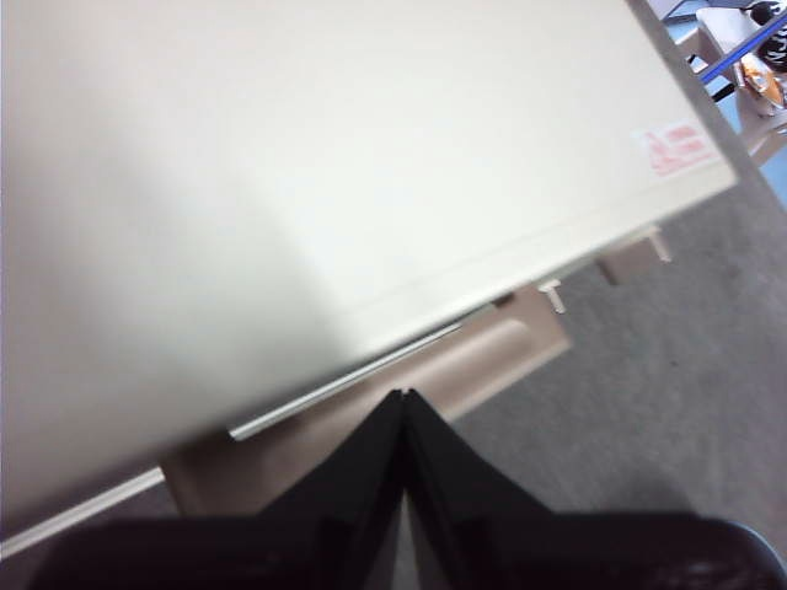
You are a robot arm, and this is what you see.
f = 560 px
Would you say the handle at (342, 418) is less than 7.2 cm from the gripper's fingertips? Yes
